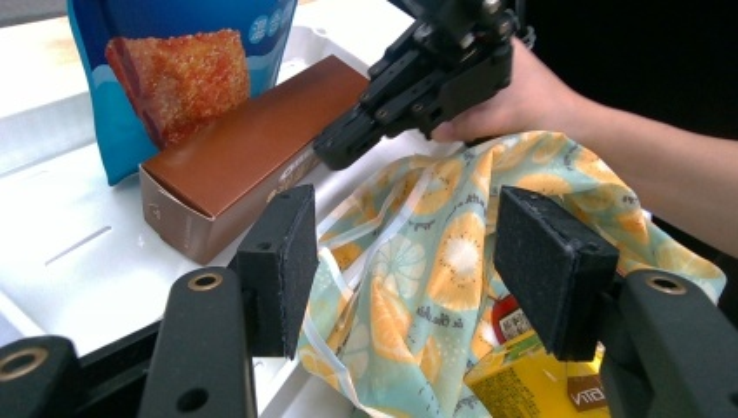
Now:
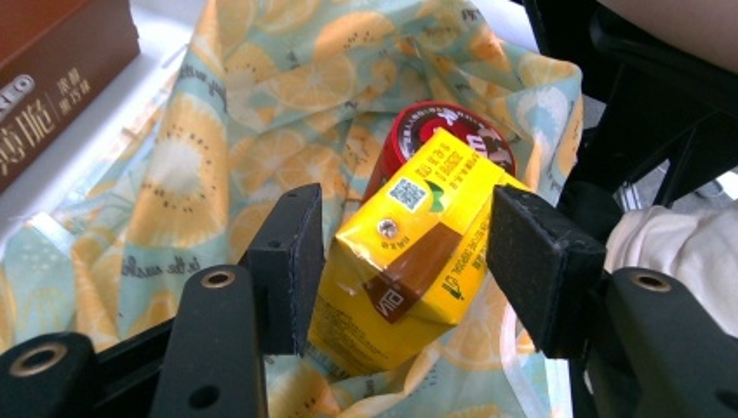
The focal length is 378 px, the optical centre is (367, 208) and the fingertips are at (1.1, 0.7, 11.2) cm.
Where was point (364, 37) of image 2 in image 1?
[550, 192]
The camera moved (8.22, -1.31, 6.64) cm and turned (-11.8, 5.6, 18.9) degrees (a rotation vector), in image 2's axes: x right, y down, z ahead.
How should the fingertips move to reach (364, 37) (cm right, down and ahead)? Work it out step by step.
In image 1: (550, 192)
Lens distortion: small
Without the rotation = (550, 192) rotated by (11.8, -5.6, -18.9) degrees = (486, 62)
Shift in x = 486 - 364 = 122 px
Pixels from centre = 486 - 367 = 119 px
Depth = (focal length * move right - pixels from centre * move ahead) / shift = (378 * 8.22 - 119 * 6.64) / 122 = (3107.16 - 790.16) / 122 = 2317 / 122 = 19.0 cm
Right of the camera = (x - centre x) * depth / focal length = (364 - 367) * 19.0 / 378 = -0.2 cm
Down from the camera = (y - centre y) * depth / focal length = (37 - 208) * 19.0 / 378 = -8.6 cm
From the fingertips = (right, down, depth) - fingertips = (-0.2, -8.6, 19.0) - (1.1, 0.7, 11.2) = (-1.3, -9.3, 7.8) cm
Is that point where the fingertips would close? no
